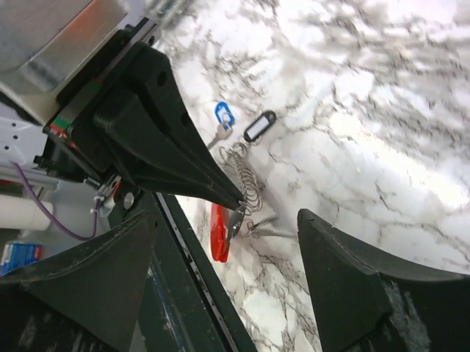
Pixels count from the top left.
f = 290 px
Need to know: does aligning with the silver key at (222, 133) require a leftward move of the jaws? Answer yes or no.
Yes.
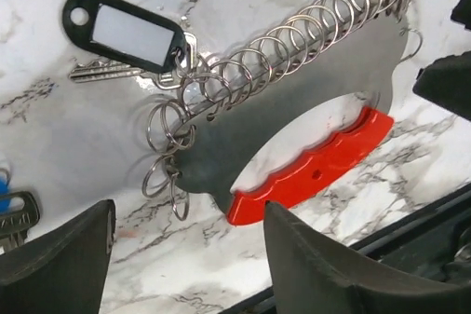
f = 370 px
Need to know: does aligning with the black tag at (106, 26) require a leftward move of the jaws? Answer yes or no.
Yes.
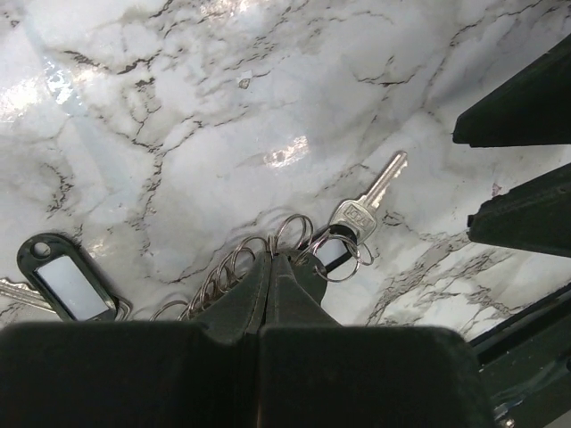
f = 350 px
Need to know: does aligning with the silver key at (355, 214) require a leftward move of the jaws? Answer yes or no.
No.
